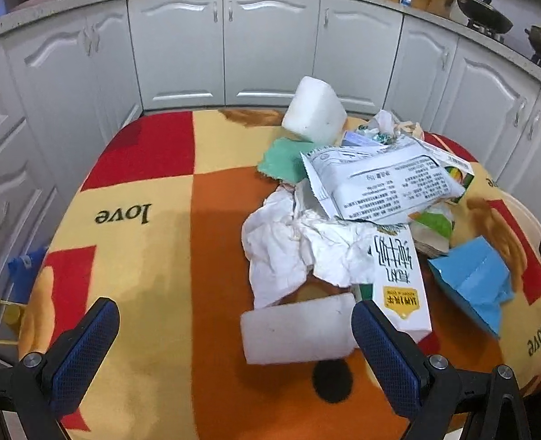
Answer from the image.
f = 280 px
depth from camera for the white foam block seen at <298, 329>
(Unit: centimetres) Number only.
13.5

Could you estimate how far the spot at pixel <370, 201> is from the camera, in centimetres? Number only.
19.1

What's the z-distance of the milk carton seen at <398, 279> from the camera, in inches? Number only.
6.4

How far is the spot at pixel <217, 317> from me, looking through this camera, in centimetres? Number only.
17.5

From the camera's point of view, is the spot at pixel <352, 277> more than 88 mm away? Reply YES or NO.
YES

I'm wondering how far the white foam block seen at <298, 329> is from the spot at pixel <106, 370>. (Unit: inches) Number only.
4.9

